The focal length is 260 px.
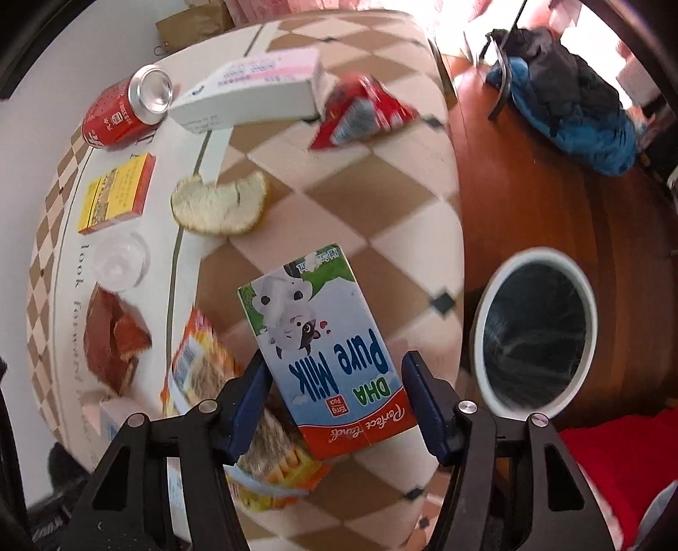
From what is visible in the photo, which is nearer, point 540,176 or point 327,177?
point 327,177

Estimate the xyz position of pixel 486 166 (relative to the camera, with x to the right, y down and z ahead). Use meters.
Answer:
(0.413, -0.337, 0.579)

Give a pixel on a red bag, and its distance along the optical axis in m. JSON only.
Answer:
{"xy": [360, 110], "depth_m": 0.112}

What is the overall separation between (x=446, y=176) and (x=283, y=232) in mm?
103

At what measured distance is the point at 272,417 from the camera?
0.398 ft

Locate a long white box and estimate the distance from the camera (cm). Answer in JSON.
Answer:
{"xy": [250, 89], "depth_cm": 12.3}

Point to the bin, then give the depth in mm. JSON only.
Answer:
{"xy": [536, 335], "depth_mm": 407}

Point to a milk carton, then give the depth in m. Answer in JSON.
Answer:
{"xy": [322, 348], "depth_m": 0.104}

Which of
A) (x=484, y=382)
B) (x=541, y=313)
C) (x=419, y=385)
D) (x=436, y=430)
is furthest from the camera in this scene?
(x=541, y=313)

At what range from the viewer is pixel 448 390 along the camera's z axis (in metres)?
0.085

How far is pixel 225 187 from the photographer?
0.475 ft

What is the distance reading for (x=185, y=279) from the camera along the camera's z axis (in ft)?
0.481

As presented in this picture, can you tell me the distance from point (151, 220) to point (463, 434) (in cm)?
22.3

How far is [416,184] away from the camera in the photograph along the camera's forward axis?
0.453ft

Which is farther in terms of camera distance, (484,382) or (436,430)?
(484,382)

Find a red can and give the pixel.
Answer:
(123, 110)

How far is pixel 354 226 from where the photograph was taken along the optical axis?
139mm

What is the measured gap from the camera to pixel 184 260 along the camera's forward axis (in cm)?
14.8

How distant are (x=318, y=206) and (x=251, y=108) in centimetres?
9.0

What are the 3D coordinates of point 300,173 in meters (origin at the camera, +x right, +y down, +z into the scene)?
(-0.022, -0.070, 0.146)

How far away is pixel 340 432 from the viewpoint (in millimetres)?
101

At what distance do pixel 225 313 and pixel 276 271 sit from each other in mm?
55
